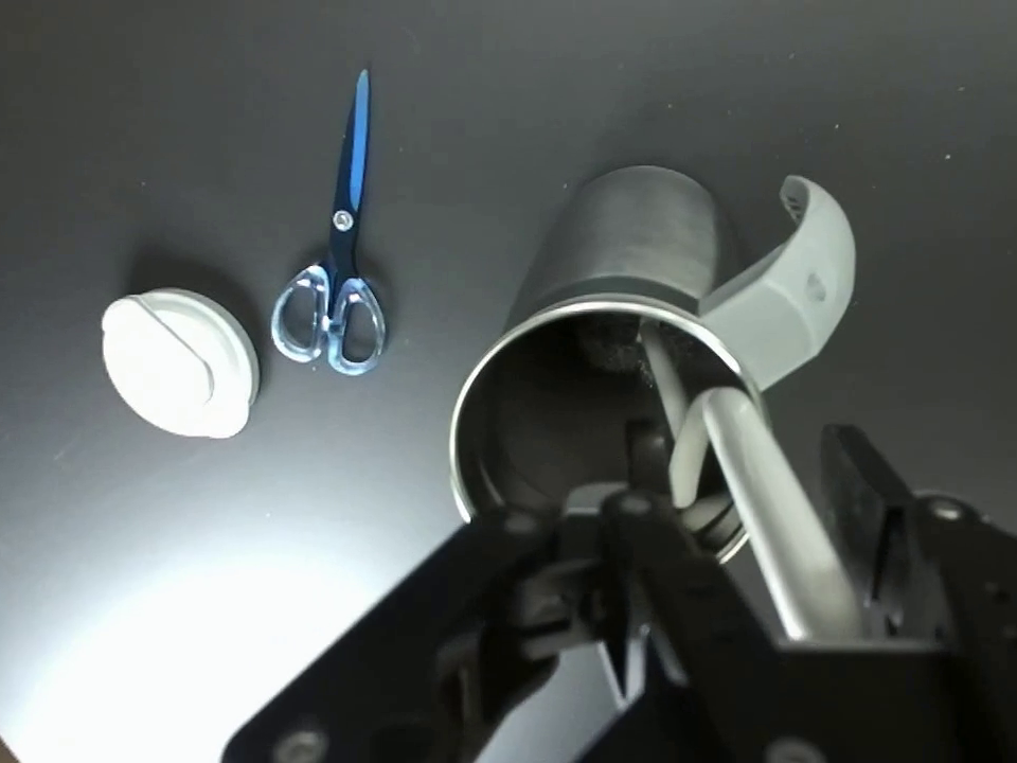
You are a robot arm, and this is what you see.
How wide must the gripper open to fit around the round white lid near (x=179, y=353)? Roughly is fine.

9 centimetres

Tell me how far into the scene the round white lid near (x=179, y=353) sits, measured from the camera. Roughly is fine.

44 centimetres

